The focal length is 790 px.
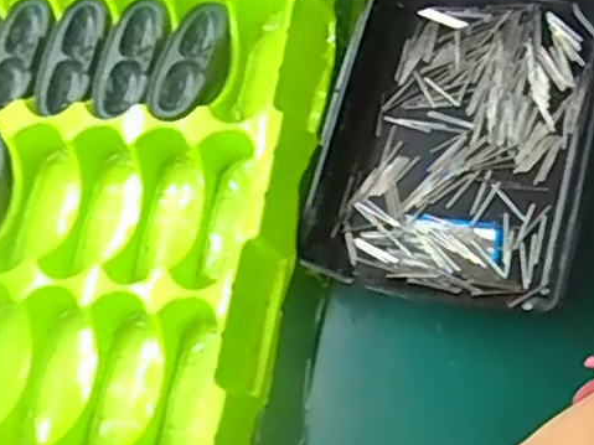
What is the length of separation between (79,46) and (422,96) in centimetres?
16.8

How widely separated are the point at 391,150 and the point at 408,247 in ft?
0.169

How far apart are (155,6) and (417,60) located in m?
0.131

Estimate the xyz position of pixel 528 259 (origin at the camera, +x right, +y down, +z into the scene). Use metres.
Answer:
(0.107, 0.017, 0.352)

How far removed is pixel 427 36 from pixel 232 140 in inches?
4.83

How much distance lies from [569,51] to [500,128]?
0.179ft

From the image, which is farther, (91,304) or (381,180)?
(381,180)

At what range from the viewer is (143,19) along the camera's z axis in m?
0.406

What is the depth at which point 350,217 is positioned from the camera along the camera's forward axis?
0.381m

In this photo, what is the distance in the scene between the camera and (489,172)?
0.371 meters

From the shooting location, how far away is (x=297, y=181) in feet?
1.167

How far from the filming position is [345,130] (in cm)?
40.0

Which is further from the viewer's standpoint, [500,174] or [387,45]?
[387,45]

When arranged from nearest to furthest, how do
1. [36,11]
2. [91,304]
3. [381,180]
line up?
[91,304]
[381,180]
[36,11]

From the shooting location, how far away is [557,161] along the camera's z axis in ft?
1.199

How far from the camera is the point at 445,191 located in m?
0.375

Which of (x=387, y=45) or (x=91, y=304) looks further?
(x=387, y=45)

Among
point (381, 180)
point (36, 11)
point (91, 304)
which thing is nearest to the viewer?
point (91, 304)

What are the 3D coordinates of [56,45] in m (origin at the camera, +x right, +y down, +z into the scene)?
(-0.114, -0.086, 0.415)

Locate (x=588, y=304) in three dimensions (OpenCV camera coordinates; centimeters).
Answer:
(13.0, 3.6, 33.7)

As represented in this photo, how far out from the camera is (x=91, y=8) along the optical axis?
1.377ft

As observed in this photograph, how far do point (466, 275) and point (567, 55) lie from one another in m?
0.125

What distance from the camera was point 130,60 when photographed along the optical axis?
0.399 meters
